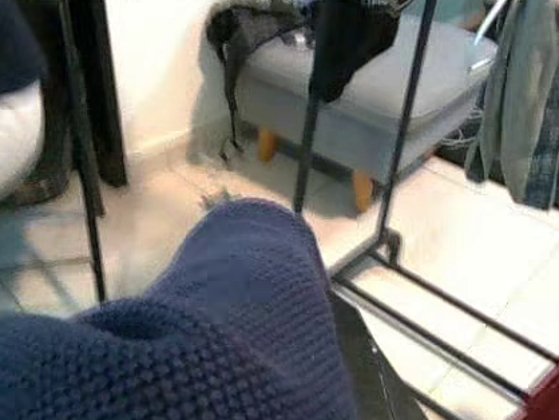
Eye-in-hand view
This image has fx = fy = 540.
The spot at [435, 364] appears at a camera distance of 97.5 cm.
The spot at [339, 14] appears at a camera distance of 82.2 cm.
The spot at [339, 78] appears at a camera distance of 87.9 cm.
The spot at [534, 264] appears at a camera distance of 119.5 cm.
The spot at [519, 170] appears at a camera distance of 94.2 cm.
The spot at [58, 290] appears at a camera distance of 104.5 cm.
